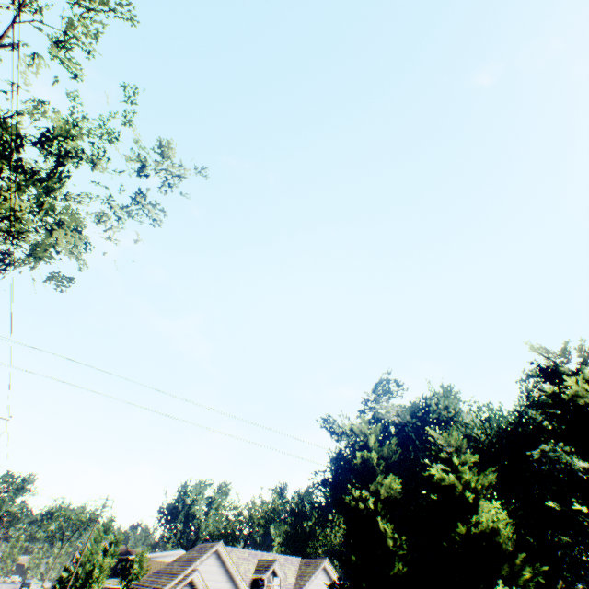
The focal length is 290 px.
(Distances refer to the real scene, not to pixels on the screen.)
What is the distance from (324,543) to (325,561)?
3940 centimetres

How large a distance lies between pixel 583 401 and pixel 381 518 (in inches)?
317

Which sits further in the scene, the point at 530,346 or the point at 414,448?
the point at 414,448

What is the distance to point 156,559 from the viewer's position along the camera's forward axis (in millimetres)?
62562

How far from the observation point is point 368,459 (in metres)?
12.6

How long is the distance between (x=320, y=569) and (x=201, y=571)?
15532mm

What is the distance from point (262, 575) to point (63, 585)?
5869 centimetres

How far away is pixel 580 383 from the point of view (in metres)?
7.66

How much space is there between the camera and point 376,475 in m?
12.6

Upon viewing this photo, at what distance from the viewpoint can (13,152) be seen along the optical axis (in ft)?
37.9

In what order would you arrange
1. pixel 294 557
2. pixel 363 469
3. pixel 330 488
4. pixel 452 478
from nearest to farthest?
pixel 452 478
pixel 363 469
pixel 330 488
pixel 294 557

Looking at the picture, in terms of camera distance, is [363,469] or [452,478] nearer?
[452,478]

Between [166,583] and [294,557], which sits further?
[294,557]

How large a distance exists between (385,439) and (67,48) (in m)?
24.5

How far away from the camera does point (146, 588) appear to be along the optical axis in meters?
30.0

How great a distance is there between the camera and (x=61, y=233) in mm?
11086

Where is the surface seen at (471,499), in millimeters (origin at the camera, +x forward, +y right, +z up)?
(9461, 5691, -6578)

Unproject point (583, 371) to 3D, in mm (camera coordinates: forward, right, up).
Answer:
(8375, 8231, -2185)

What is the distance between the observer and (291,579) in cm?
3656

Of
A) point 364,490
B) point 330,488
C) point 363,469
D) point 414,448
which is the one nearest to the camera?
point 364,490

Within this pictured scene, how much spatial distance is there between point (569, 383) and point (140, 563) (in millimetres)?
66330

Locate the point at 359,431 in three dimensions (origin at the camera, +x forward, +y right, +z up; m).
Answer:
(14.05, 3.10, -6.52)

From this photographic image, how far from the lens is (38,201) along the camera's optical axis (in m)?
16.0
